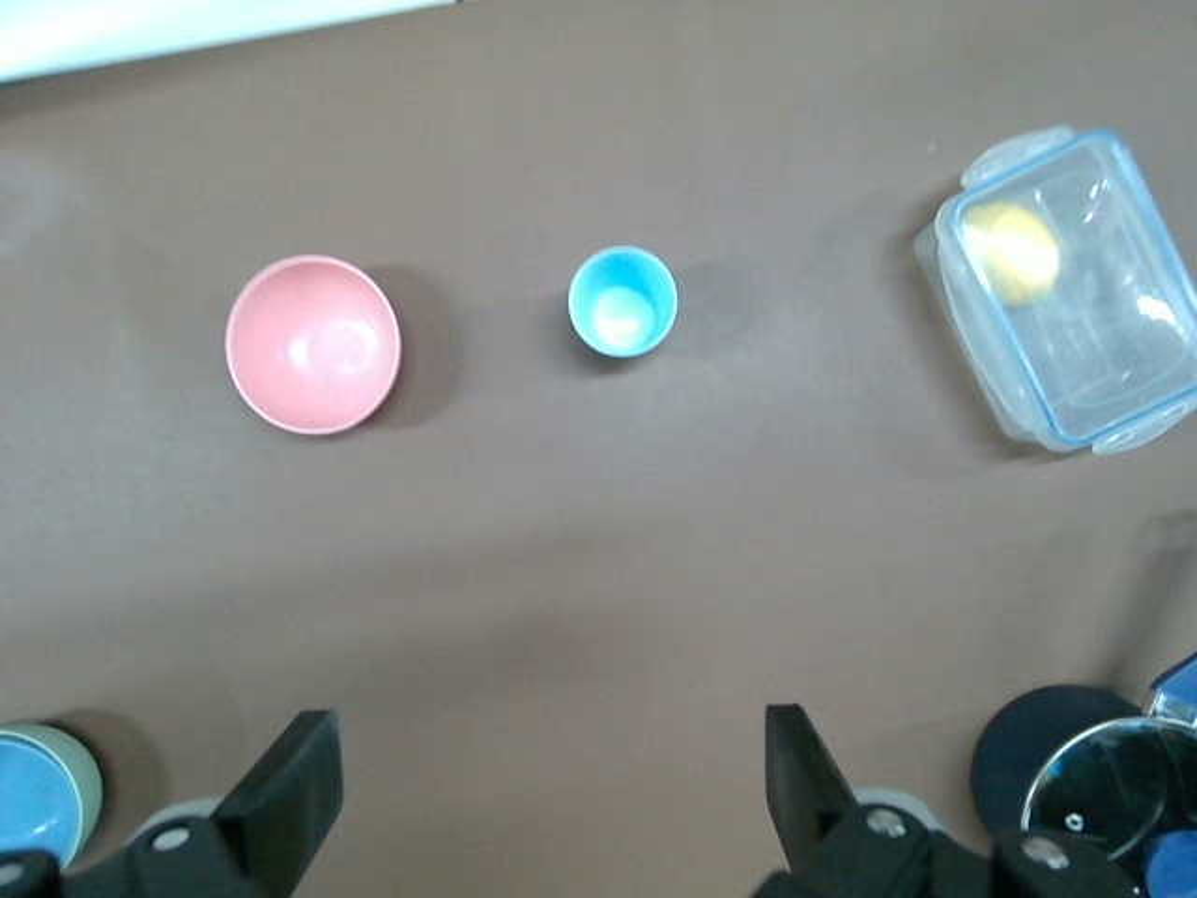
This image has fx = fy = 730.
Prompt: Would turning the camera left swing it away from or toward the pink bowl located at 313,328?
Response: toward

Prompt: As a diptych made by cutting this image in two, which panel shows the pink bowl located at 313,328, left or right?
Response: left

